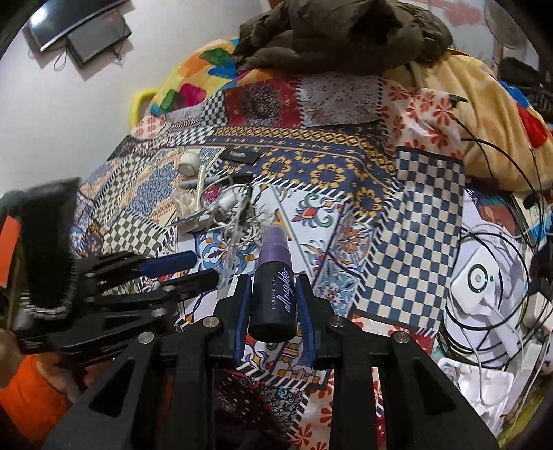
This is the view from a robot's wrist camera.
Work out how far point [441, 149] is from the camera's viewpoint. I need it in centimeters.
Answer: 20.0
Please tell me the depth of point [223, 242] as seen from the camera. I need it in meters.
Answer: 0.245
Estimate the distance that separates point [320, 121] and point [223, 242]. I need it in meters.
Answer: 0.275
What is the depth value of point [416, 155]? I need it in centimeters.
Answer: 22.9
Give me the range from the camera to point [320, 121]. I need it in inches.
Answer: 13.6
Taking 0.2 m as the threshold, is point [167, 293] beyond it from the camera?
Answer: Nope.
